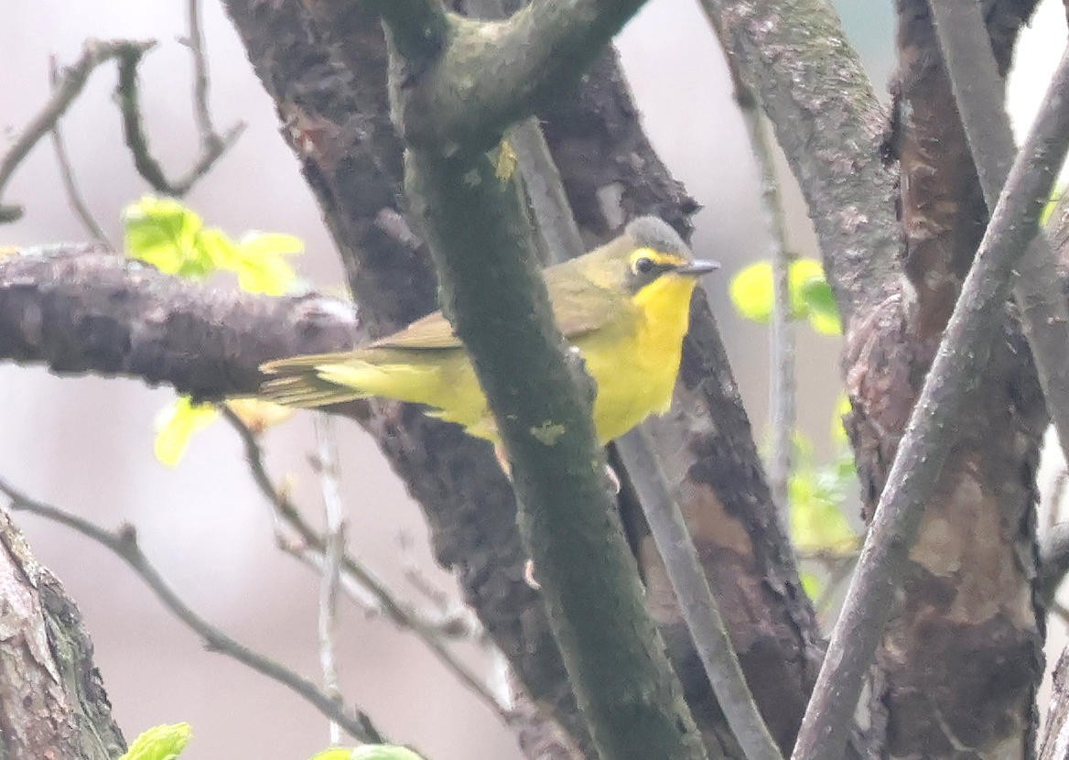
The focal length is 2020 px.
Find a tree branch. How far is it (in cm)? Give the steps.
Position in the image: (361, 576)
Endpoints: (222, 414), (509, 722)
Size in the image = √((509 - 222)² + (722 - 414)²) = 421 px
True size ≈ 12.5 cm
Depth = focal length · true size / size in the image = 2020 · 12.5 / 421 = 60.0 cm
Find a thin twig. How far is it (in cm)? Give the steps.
Position in the image: (329, 558)
Endpoints: (329, 417), (331, 744)
Size in the image = √((331 - 329)² + (744 - 417)²) = 327 px
True size ≈ 9.6 cm
Depth = focal length · true size / size in the image = 2020 · 9.6 / 327 = 59.3 cm
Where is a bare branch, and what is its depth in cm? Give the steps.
Position in the image: (778, 279)
Endpoints: (714, 14), (787, 505)
Size in the image = √((787 - 714)² + (505 - 14)²) = 496 px
True size ≈ 14.1 cm
Depth = focal length · true size / size in the image = 2020 · 14.1 / 496 = 57.4 cm
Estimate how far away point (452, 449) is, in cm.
54.5
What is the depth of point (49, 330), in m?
0.575
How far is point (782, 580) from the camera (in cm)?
52.4
